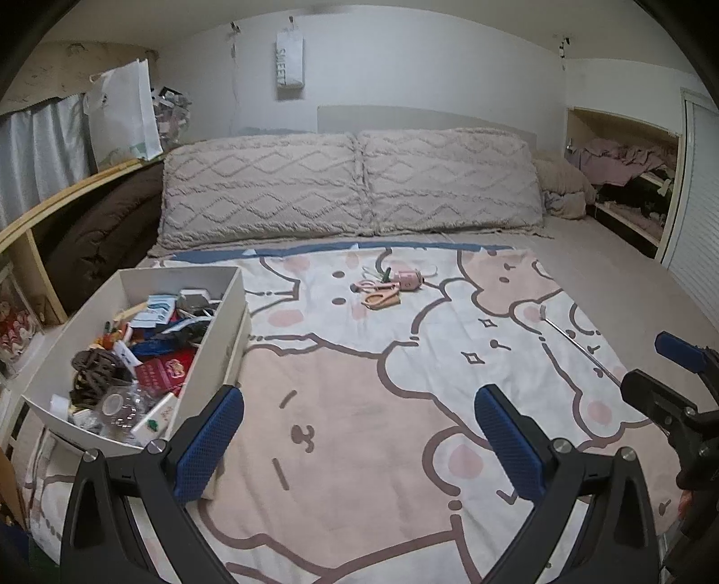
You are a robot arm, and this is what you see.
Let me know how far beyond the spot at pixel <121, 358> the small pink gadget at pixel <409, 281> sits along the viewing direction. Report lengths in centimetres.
23.6cm

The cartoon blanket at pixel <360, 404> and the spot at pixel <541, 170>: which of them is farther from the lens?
the spot at pixel <541, 170>

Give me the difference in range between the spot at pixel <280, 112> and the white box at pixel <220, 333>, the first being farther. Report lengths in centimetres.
69.1cm

